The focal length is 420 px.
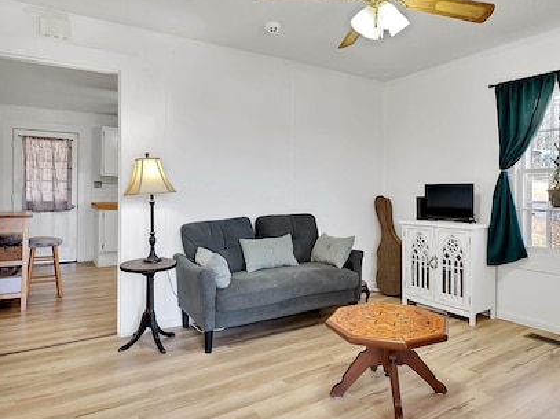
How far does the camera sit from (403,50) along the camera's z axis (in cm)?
385

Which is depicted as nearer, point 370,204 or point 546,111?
point 546,111

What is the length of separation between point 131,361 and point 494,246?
3073 millimetres

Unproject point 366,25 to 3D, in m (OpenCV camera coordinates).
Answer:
(0.49, -1.03, 2.31)

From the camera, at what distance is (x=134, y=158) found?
3.60 metres

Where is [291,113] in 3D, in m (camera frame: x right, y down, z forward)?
(0.13, -1.00, 4.37)

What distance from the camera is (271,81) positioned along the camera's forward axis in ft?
13.9

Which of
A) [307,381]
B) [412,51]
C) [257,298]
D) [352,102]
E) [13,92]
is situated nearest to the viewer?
[307,381]

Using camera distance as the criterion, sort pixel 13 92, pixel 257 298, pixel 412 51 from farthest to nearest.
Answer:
pixel 13 92, pixel 412 51, pixel 257 298

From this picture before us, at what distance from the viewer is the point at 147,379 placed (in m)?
2.78

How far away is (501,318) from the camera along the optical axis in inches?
148

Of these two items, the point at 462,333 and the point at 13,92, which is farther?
the point at 13,92

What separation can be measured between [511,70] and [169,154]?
3.12 metres

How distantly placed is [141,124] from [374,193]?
269 cm

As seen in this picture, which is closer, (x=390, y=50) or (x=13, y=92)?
(x=390, y=50)

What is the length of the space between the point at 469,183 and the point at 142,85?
311 centimetres

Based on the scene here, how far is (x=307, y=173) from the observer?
14.7ft

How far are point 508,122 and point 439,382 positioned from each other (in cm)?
237

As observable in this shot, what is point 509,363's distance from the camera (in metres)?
2.81

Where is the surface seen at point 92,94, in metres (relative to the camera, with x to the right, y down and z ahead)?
(-2.42, -1.52, 5.75)

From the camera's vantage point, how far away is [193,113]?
12.6 feet

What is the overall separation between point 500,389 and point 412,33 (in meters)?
2.76

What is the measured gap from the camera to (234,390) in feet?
8.49
